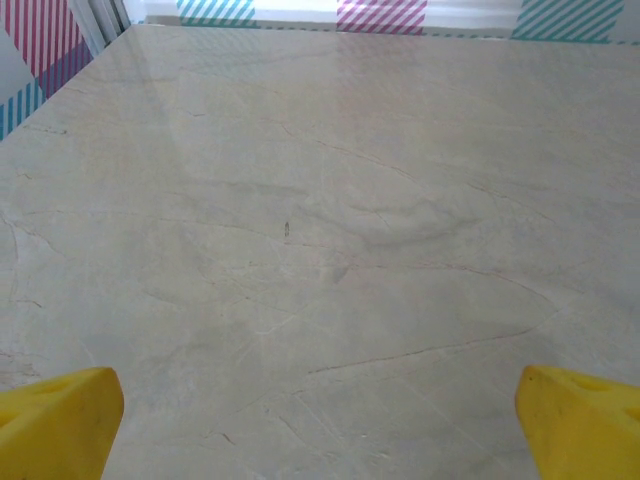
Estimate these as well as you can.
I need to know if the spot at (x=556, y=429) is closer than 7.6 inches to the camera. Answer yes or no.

Yes.

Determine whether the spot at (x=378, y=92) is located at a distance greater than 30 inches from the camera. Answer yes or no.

No.

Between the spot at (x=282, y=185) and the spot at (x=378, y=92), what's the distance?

From the spot at (x=282, y=185) to the spot at (x=378, y=92) it is 5.1 inches.

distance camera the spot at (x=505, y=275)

The spot at (x=505, y=275) has a depth from the camera of 7.6 inches.

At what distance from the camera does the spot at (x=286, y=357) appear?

Relative to the camera, the spot at (x=286, y=357) sits at a depth of 6.7 inches.

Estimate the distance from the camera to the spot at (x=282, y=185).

Relative to the camera, the spot at (x=282, y=185) sits at a depth of 9.5 inches.

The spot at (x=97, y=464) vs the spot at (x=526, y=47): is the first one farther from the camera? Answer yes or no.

No.

